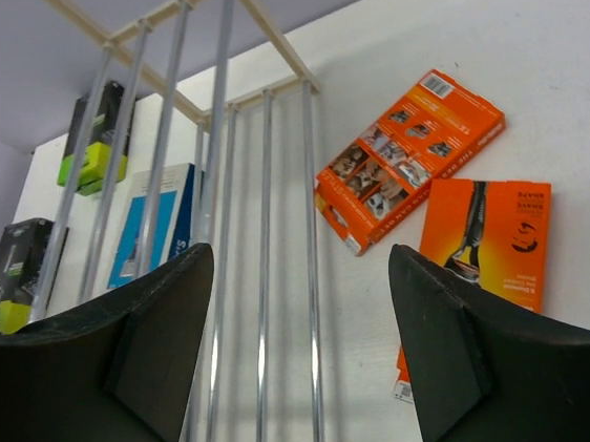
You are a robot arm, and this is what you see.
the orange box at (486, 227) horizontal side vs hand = Right.
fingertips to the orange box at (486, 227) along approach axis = 12.3 centimetres.
